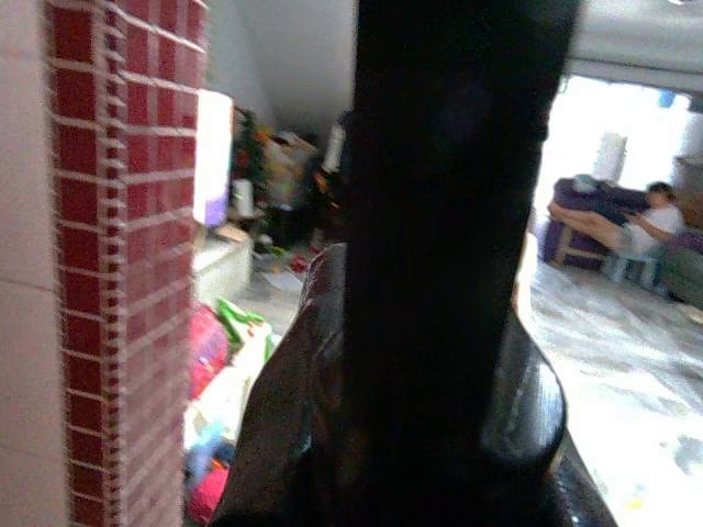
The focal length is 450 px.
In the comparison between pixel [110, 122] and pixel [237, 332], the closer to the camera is pixel [110, 122].
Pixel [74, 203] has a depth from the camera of 440 mm.
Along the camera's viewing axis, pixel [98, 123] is 412 mm out.
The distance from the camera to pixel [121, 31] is 398 mm.
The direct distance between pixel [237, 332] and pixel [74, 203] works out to 671 mm.
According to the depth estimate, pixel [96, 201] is 435 mm from the camera.
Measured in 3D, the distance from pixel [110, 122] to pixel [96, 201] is 78 mm.
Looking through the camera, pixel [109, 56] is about 390 mm away.
